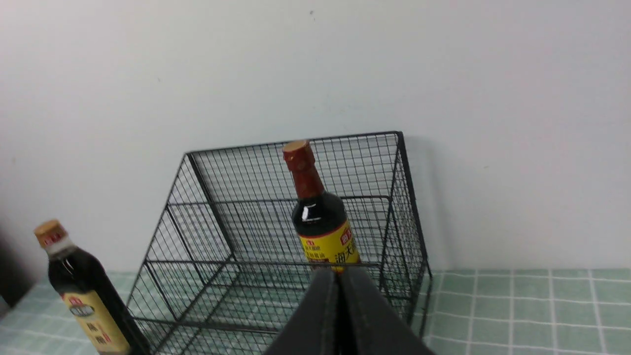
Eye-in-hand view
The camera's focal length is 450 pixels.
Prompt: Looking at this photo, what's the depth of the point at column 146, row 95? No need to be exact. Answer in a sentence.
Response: Judging by eye, the point at column 146, row 95 is 28in from the camera.

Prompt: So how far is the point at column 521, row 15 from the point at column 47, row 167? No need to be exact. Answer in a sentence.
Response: The point at column 47, row 167 lies at a distance from the point at column 521, row 15 of about 33in.

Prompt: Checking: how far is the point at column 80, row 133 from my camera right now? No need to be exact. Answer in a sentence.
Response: Judging by eye, the point at column 80, row 133 is 31in from the camera.

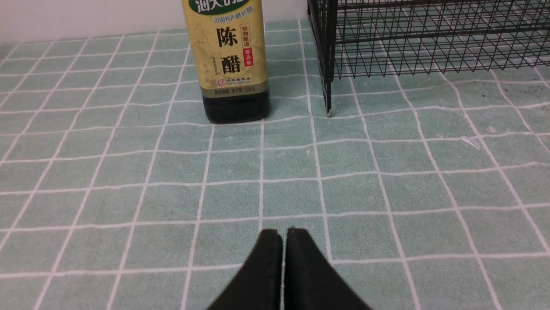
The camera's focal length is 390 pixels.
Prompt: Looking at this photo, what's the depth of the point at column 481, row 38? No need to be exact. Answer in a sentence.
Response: Judging by eye, the point at column 481, row 38 is 20in from the camera.

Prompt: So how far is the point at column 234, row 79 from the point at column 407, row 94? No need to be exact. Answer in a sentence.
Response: The point at column 407, row 94 lies at a distance from the point at column 234, row 79 of about 7in.

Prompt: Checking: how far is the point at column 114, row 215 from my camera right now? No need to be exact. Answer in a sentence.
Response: Judging by eye, the point at column 114, row 215 is 12in from the camera.

